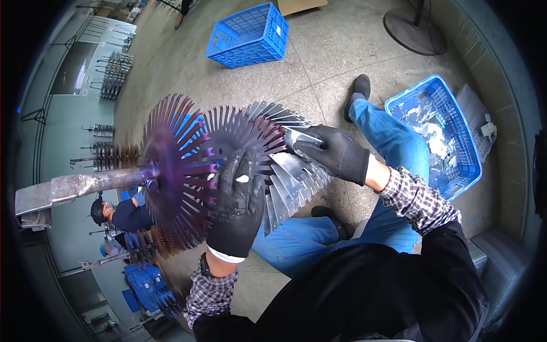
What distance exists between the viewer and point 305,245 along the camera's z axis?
0.612 m

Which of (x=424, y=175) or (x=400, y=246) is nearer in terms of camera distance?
(x=424, y=175)

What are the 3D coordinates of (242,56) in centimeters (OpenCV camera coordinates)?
(-23.8, -71.4, 86.7)

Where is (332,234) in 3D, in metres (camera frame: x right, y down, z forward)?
(0.228, 0.271, 0.726)

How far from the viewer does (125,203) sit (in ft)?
2.944

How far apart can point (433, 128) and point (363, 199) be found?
0.512m

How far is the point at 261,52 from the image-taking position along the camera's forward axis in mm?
819

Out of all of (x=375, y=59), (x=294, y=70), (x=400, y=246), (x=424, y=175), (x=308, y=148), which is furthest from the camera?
(x=294, y=70)

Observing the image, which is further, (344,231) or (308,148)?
(344,231)

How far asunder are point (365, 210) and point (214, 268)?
0.795 meters

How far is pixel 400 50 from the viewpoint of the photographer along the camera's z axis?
0.586 m

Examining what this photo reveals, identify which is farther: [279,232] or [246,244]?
[279,232]

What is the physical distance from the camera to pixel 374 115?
56.1 cm

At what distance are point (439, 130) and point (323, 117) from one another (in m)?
0.605

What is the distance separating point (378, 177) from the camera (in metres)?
0.268

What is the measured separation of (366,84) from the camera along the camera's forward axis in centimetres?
70.0

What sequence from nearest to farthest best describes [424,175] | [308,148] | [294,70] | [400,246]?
1. [308,148]
2. [424,175]
3. [400,246]
4. [294,70]

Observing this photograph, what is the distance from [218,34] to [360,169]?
120.5 centimetres

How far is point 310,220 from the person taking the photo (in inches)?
29.66

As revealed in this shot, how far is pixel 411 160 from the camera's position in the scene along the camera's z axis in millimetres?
370

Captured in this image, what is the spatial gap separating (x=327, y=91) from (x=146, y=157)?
88.5 cm

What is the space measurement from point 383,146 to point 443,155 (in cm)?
41.6

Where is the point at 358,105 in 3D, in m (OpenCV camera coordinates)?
(0.328, -0.290, 0.656)
